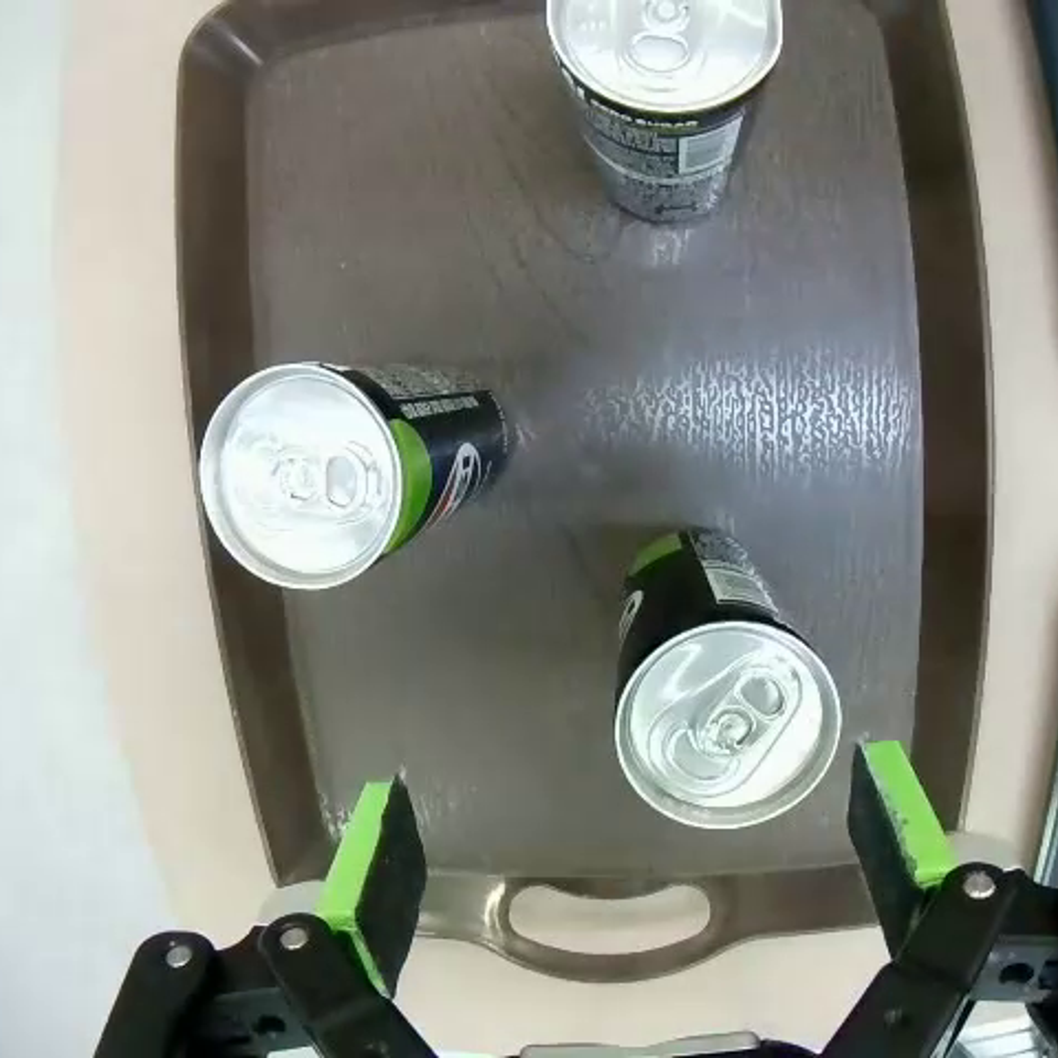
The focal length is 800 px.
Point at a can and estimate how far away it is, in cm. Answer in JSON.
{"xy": [329, 463], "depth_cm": 17.4}
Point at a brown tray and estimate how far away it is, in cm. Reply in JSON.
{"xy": [765, 373], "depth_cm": 27.3}
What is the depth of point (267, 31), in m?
0.255
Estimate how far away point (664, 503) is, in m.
0.286
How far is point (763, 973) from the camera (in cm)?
33.6
